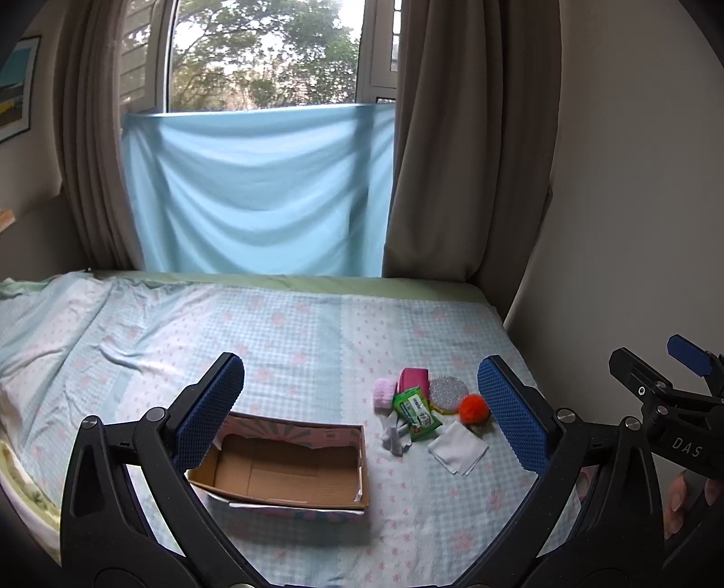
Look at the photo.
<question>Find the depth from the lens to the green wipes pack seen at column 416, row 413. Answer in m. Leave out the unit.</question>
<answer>0.557</answer>
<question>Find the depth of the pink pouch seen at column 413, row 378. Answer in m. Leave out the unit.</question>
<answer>0.645</answer>
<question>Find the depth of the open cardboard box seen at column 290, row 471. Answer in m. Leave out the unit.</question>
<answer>0.456</answer>
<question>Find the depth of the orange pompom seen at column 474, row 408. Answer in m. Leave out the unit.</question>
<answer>0.552</answer>
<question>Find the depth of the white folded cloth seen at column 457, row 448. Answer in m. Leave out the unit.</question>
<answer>0.512</answer>
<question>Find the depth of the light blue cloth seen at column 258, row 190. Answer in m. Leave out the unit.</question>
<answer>1.068</answer>
